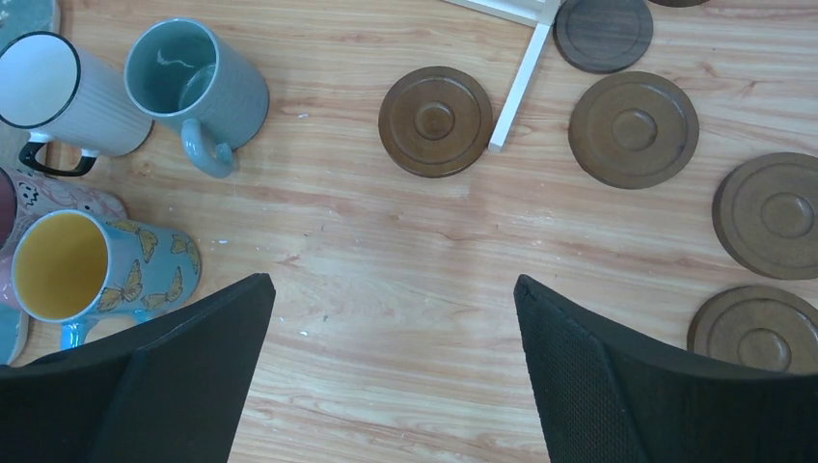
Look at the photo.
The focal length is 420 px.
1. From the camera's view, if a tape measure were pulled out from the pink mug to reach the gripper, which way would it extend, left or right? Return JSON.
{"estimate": "right"}
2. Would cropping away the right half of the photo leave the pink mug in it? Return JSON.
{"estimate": "yes"}
